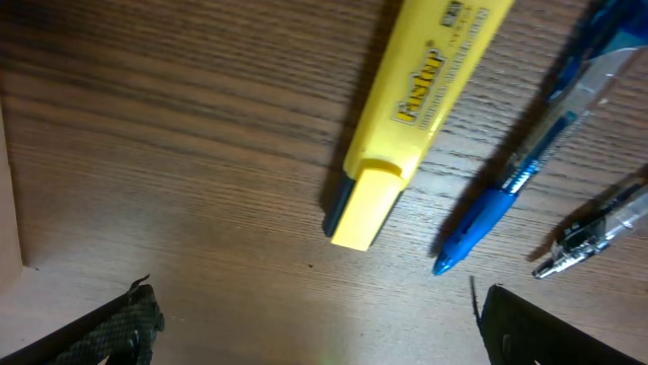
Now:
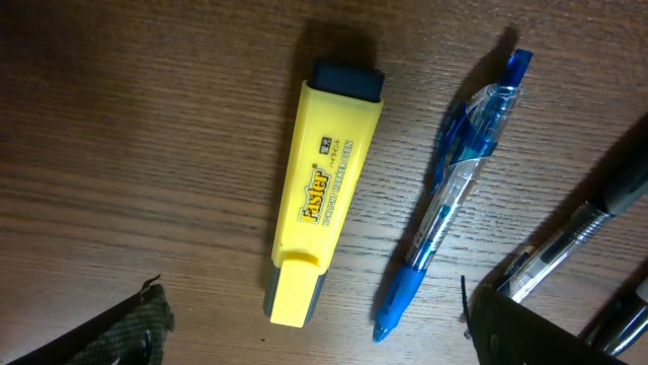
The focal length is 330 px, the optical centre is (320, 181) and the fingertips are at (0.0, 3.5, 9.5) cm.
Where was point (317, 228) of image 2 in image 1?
[411, 130]
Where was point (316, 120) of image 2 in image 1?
out of view
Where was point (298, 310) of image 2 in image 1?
[365, 231]
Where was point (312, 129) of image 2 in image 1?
out of view
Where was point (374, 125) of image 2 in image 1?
out of view
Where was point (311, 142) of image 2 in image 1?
[433, 8]
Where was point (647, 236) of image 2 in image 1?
out of view
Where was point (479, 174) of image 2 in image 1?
[626, 73]
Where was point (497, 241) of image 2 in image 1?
[604, 169]
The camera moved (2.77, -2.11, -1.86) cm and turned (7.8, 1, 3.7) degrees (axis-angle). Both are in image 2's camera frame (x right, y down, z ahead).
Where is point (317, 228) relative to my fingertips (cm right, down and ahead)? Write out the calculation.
Same point in image 1: (411, 130)
Lens distortion: small
Corrected for the turn = (411, 130) rotated by (-7.8, -1, -3.7) degrees = (402, 170)
Disparity in x = 402 - 317 = 85 px
Pixels from centre = 402 - 320 = 82 px
Depth = (focal length · move right - pixels from centre · move ahead) / disparity = (330 · 2.77 - 82 · (-1.86)) / 85 = (914.1 - (-152.52)) / 85 = 1066.62 / 85 = 12.5 cm
Right of the camera = (x - centre x) · depth / focal length = (317 - 320) · 12.5 / 330 = -0.1 cm
Down from the camera = (y - centre y) · depth / focal length = (228 - 181) · 12.5 / 330 = 1.8 cm
From the fingertips = (right, down, depth) - fingertips = (-0.1, 1.8, 12.5) - (0.0, 3.5, 9.5) = (-0.1, -1.7, 3.0) cm
Would the fingertips close on that exact spot? no
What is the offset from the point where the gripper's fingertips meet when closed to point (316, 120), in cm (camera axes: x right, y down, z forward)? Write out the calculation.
Same point in image 1: out of view, so can't triangulate
Depth ≈ 10.3 cm
Right of the camera = (x - centre x) · depth / focal length = (316 - 320) · 10.3 / 330 = -0.1 cm
Down from the camera = (y - centre y) · depth / focal length = (120 - 181) · 10.3 / 330 = -1.9 cm
From the fingertips = (right, down, depth) - fingertips = (-0.1, -1.9, 10.3) - (0.0, 3.5, 9.5) = (-0.1, -5.4, 0.8) cm
Would the fingertips close on that exact spot? no
